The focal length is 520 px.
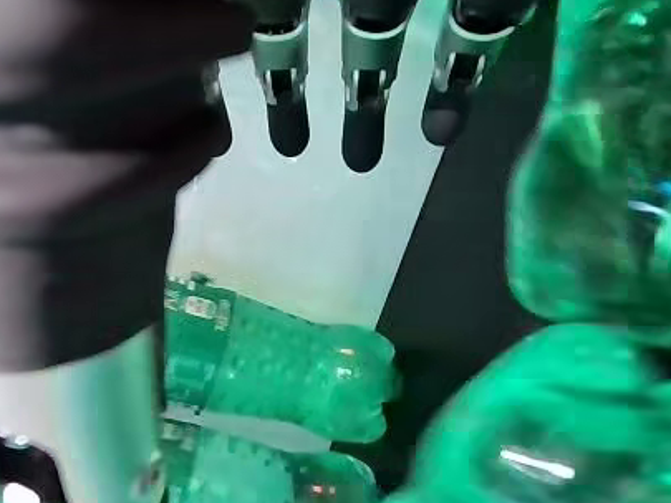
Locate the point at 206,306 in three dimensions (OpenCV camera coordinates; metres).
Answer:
(-0.081, 0.035, 0.320)

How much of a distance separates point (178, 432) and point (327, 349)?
0.10 m

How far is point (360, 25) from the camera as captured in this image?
139 millimetres

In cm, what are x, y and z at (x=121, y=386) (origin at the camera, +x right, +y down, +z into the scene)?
(-2.8, 1.8, 6.7)

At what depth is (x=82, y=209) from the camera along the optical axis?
0.05 metres

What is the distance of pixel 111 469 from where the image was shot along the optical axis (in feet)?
0.24

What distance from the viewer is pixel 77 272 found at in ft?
0.18

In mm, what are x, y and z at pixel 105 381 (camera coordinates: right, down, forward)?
(-30, 17, 65)

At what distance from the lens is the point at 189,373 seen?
0.997 feet

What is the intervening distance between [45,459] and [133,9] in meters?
0.06

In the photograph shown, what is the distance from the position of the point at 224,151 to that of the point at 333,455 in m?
0.25

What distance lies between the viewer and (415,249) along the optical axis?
37.8cm

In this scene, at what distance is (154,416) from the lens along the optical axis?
0.08 meters

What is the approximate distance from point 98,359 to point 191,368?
0.834 feet

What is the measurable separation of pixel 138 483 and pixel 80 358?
0.097ft

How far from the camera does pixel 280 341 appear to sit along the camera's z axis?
0.32 metres

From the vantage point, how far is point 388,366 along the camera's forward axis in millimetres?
318
